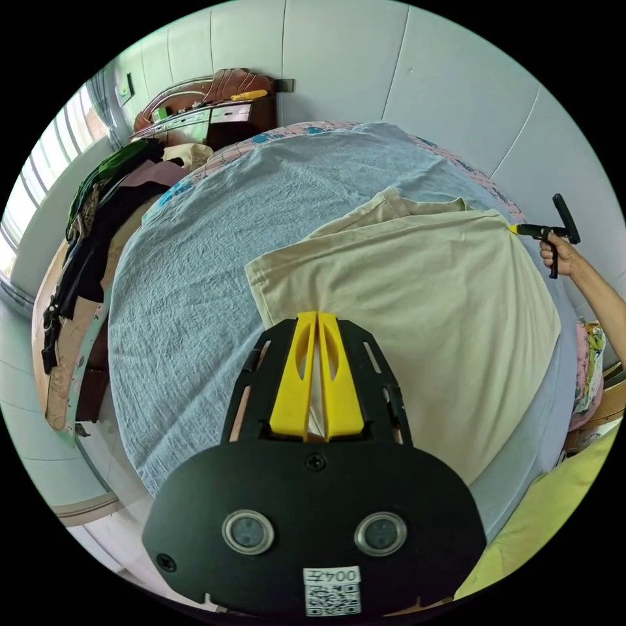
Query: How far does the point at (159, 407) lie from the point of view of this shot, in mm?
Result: 182 mm.
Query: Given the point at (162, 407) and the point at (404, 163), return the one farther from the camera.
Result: The point at (404, 163).
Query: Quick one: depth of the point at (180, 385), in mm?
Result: 197 mm.
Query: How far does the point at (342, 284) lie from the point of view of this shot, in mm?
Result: 242 mm.
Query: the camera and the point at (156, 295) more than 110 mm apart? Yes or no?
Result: Yes.
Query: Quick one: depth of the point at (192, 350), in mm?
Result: 213 mm.
